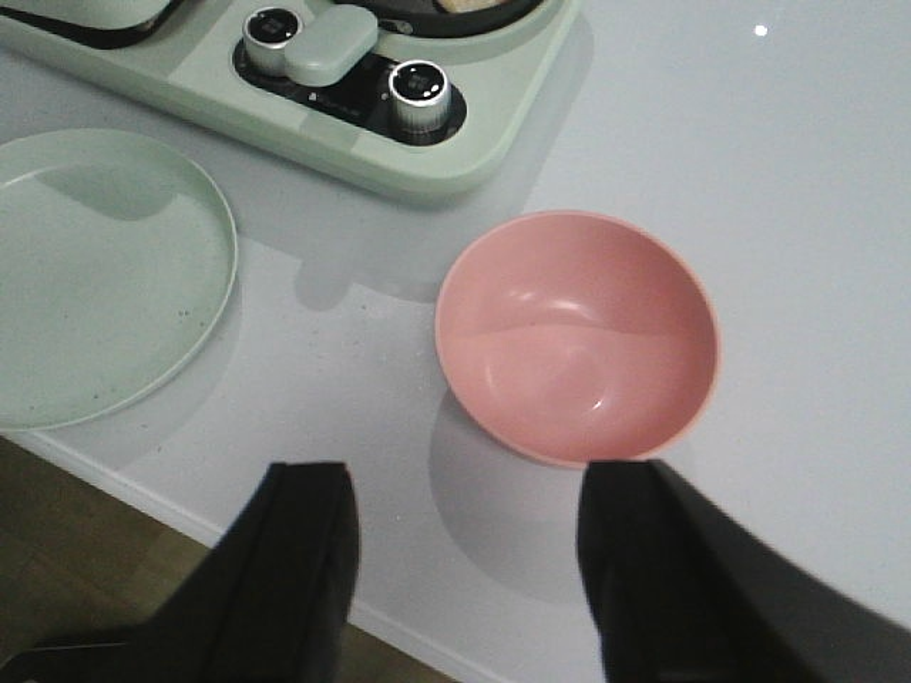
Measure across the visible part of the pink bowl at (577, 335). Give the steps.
Physical size ≈ 13.3 cm
Opposite edges: (440, 359), (714, 314)
Apparent size = √((714 - 440)² + (359 - 314)²) = 278 px
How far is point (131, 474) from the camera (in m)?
0.347
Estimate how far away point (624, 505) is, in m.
0.099
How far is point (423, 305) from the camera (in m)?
0.399
